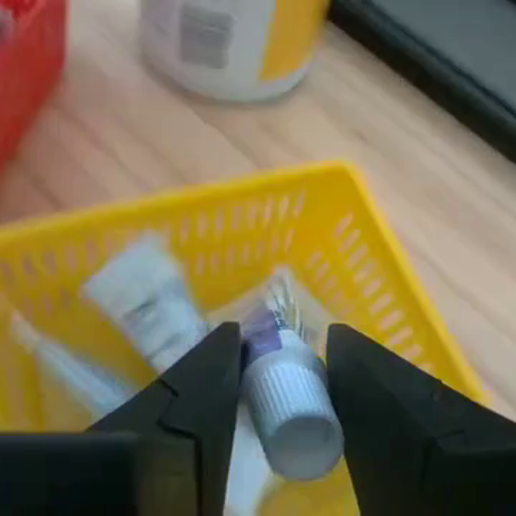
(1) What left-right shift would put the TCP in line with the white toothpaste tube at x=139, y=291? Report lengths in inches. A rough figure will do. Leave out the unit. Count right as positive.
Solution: -2
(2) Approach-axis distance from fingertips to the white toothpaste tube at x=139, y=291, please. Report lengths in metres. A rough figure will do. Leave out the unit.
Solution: 0.06
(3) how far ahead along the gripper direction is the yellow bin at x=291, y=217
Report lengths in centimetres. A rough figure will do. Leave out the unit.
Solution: 9
